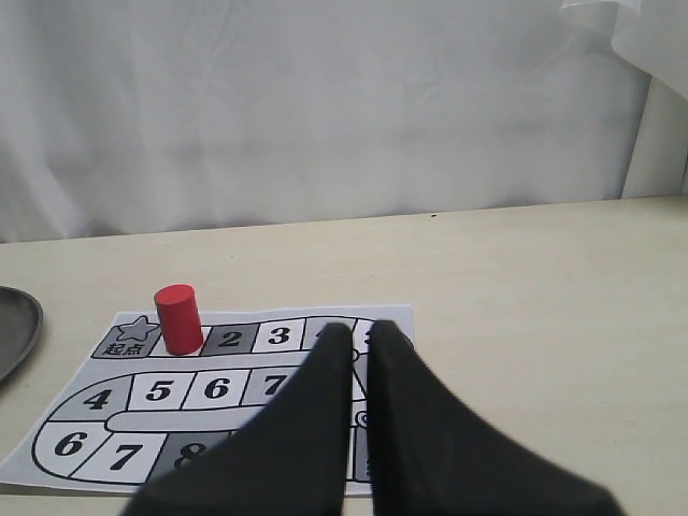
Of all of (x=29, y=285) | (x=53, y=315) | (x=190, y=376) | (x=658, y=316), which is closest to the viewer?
(x=190, y=376)

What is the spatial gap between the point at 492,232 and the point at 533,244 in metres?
0.06

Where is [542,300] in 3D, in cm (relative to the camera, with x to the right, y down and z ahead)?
(19.9, 6.3, 53.0)

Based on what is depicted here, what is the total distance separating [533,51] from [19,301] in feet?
2.14

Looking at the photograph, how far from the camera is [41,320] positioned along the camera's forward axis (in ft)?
1.71

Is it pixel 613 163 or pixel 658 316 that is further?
pixel 613 163

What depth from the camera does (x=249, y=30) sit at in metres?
0.63

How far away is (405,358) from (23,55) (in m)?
0.71

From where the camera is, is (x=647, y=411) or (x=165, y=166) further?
(x=165, y=166)

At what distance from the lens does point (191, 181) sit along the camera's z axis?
0.71 meters

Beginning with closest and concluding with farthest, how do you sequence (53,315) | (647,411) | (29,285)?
1. (647,411)
2. (53,315)
3. (29,285)

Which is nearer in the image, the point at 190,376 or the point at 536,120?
the point at 190,376

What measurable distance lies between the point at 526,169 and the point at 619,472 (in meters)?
0.46

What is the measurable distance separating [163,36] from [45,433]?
44.8cm

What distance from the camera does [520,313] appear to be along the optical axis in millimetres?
511

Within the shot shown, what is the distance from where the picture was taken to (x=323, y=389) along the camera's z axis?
0.09 m

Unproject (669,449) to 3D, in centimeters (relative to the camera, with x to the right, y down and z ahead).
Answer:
(21.8, 14.2, 35.7)

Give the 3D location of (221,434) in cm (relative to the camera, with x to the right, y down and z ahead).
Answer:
(-8.8, 14.4, 38.9)

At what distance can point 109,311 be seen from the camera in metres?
0.56

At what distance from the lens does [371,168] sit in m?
0.72

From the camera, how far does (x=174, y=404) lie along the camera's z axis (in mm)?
422

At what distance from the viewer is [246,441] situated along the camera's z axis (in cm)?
6.9

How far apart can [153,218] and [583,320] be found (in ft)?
1.81
